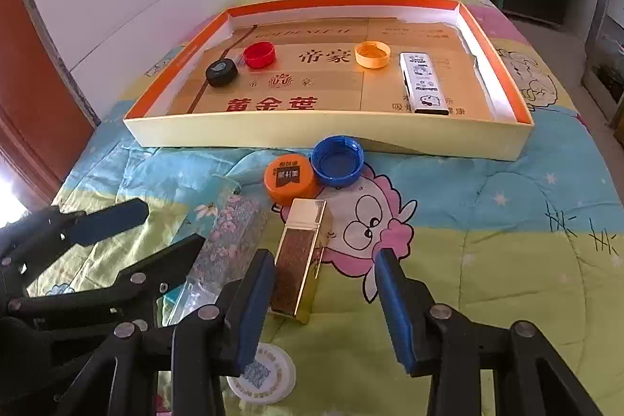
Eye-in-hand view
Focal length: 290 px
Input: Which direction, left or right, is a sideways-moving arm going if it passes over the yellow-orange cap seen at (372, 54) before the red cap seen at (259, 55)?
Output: left
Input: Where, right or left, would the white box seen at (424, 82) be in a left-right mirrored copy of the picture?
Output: left
